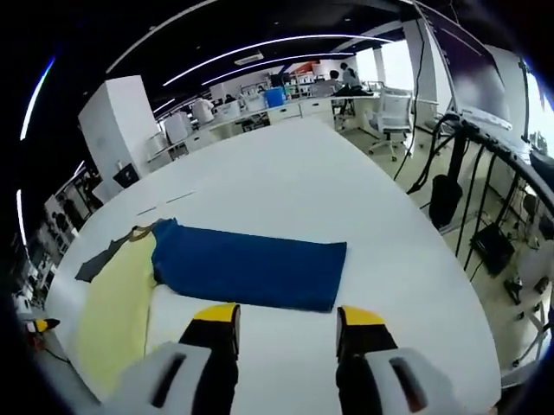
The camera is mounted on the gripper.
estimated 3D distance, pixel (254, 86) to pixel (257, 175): 623.4 centimeters
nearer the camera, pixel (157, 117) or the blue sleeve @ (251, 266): the blue sleeve @ (251, 266)
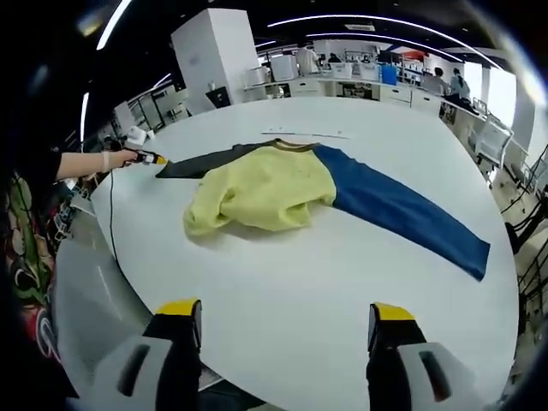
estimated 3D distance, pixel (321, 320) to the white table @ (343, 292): 4.2 centimeters
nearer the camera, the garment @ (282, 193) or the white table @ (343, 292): the white table
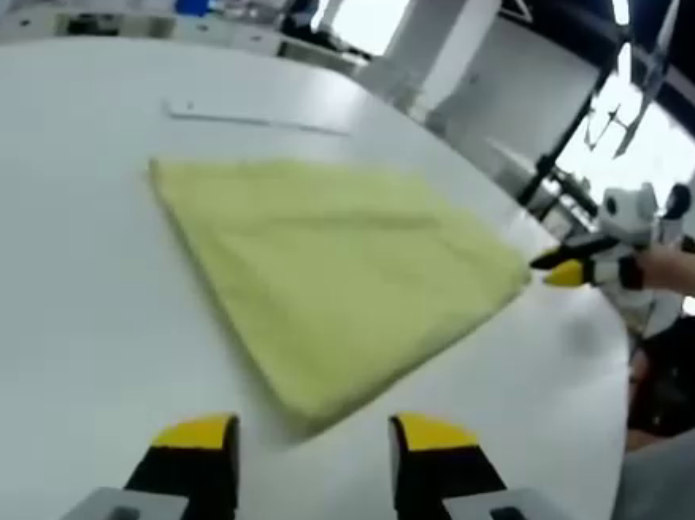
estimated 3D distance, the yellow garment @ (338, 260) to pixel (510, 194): 210.8 centimeters
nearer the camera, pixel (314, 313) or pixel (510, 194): pixel (314, 313)
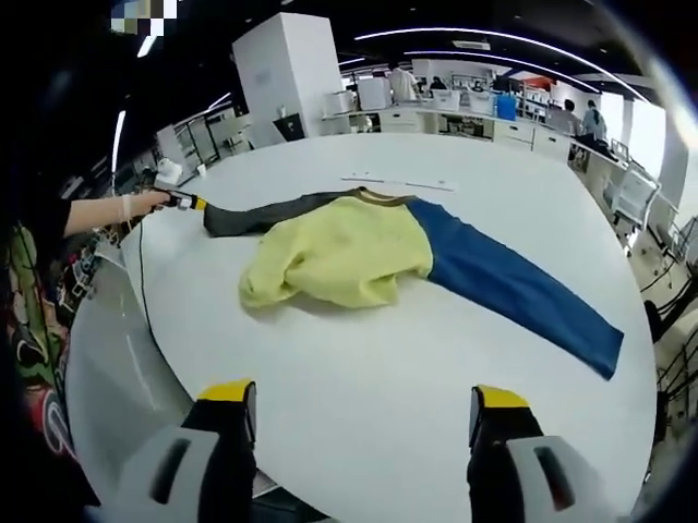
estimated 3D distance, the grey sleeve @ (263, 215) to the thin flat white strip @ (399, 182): 32.9 centimeters
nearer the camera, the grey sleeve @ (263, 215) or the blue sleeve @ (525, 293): the blue sleeve
